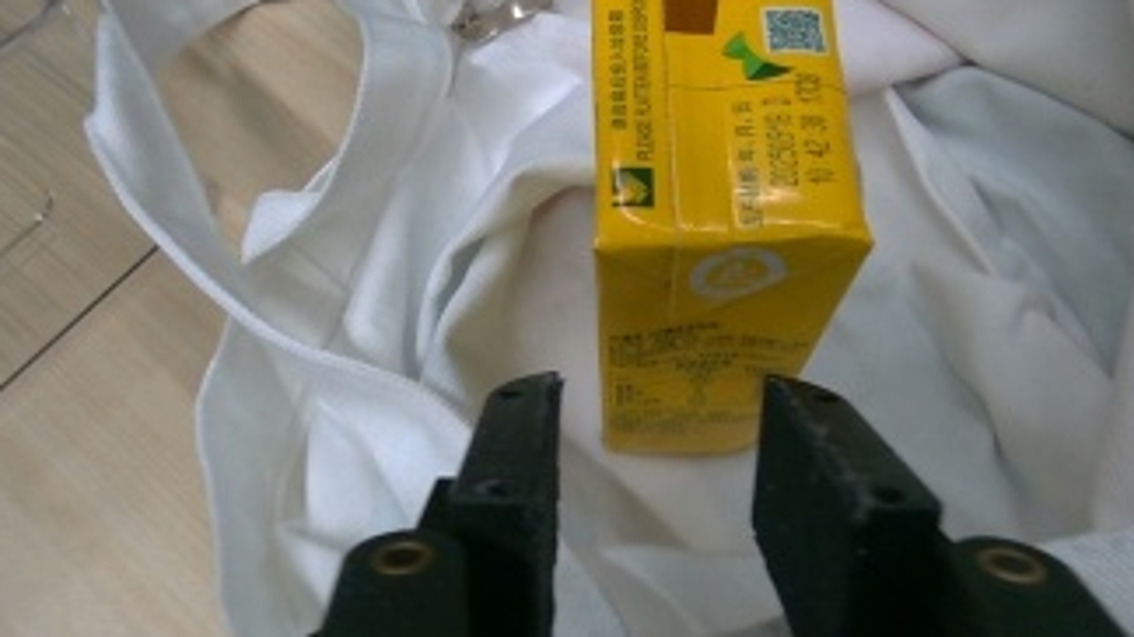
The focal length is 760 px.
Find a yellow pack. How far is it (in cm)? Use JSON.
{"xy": [729, 243], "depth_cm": 10.7}
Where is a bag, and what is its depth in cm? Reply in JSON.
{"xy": [1072, 348], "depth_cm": 18.9}
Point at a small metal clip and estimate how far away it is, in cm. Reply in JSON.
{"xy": [477, 26], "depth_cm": 24.4}
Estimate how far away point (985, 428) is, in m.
0.200
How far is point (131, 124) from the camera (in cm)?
17.4
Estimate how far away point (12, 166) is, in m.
0.252
